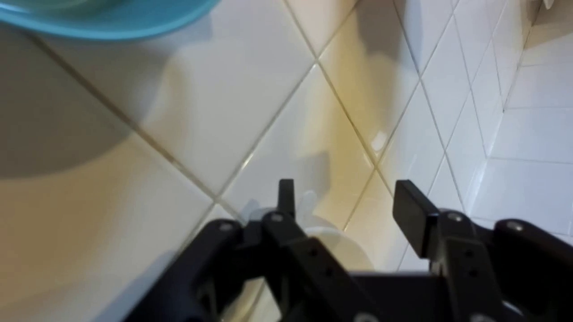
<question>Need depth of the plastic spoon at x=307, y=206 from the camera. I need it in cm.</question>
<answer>22.5 cm</answer>
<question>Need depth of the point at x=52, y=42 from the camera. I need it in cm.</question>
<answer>11.6 cm</answer>
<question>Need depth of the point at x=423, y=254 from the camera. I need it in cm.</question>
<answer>13.7 cm</answer>
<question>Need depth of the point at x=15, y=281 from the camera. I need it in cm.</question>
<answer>11.5 cm</answer>
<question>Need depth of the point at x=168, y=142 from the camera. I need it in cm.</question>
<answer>15.0 cm</answer>
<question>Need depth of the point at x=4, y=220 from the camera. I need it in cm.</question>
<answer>11.1 cm</answer>
